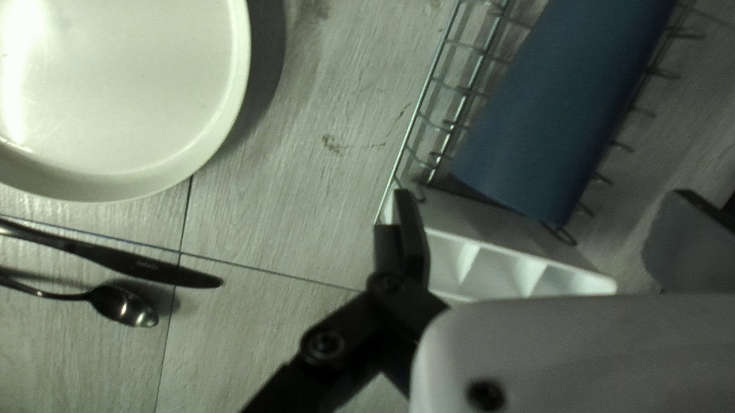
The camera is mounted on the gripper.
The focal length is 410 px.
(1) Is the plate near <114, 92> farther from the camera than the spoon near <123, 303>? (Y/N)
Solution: N
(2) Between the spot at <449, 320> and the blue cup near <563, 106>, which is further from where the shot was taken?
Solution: the blue cup near <563, 106>
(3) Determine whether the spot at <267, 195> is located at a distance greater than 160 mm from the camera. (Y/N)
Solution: Y
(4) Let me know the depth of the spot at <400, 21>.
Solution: 29.5 cm
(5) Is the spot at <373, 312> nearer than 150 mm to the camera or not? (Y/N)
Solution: Y
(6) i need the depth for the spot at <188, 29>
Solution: 28.4 cm
